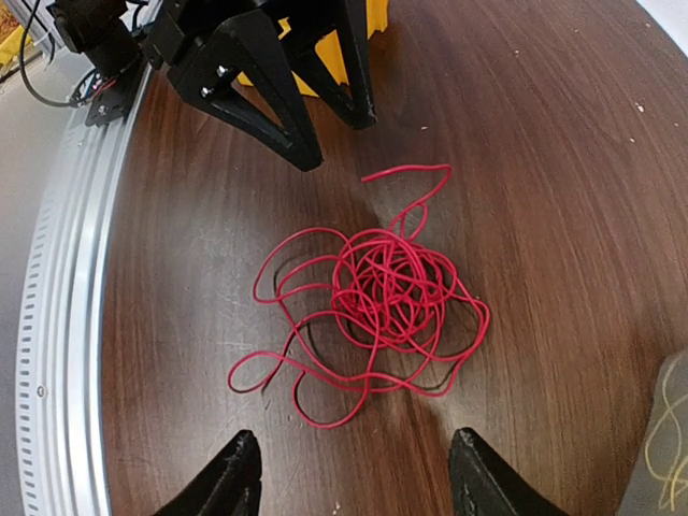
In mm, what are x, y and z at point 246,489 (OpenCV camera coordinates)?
(-26, 60, 78)

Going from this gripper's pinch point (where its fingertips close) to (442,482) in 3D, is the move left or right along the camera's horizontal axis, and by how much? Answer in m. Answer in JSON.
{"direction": "right", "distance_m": 0.055}

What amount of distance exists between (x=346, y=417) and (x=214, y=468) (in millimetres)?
149

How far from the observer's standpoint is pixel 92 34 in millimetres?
288

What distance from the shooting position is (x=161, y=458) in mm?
209

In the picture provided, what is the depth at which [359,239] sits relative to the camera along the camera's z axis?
250 millimetres

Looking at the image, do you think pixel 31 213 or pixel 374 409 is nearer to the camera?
pixel 374 409

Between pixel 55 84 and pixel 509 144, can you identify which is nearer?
pixel 509 144

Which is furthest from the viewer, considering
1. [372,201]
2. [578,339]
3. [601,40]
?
[601,40]

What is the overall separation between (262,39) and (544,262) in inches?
8.54

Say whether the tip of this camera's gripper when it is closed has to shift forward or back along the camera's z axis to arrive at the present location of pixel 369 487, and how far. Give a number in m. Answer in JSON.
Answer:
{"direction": "forward", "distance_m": 0.099}

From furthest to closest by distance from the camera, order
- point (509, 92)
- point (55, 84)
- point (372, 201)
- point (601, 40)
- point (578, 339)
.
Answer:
point (55, 84)
point (601, 40)
point (509, 92)
point (372, 201)
point (578, 339)

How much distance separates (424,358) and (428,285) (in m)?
0.046

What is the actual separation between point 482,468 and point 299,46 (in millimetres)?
208

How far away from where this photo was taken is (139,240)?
275 mm

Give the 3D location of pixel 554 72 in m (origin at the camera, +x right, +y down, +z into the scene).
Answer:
(0.201, -0.180, 0.289)

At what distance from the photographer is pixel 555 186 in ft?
0.807

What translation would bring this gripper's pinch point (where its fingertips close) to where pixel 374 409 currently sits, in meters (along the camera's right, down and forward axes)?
(0.014, 0.039, 0.117)

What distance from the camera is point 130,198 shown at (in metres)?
0.293

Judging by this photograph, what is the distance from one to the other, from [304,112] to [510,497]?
15.3 cm

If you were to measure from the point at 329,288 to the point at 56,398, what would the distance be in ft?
0.869

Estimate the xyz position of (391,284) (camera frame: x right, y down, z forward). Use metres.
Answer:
(0.026, 0.018, 0.224)

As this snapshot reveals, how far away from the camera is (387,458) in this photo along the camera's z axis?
19.7 cm

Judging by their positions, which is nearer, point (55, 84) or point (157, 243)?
point (157, 243)

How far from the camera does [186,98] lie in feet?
0.519

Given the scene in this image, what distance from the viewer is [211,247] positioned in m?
0.263

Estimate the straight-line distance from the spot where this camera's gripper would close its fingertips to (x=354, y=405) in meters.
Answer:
0.125
